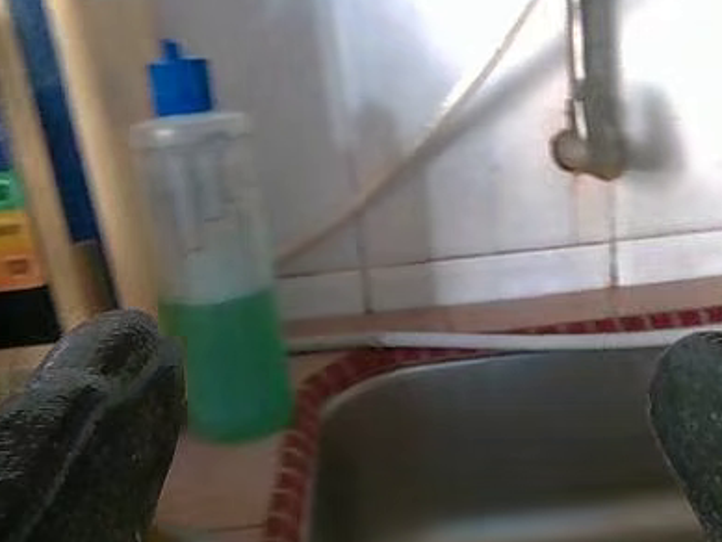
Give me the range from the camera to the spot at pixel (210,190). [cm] around 36.1 centimetres
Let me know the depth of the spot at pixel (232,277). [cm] around 37.5 centimetres
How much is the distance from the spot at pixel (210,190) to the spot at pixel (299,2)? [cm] around 21.7 centimetres
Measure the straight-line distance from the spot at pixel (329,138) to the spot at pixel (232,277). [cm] around 19.6 centimetres
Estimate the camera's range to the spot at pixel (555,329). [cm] around 49.9 centimetres
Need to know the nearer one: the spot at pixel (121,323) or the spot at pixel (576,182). the spot at pixel (121,323)
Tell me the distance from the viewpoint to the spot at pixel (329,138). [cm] around 53.9 centimetres
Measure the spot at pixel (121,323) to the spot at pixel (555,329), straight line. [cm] around 44.0 centimetres
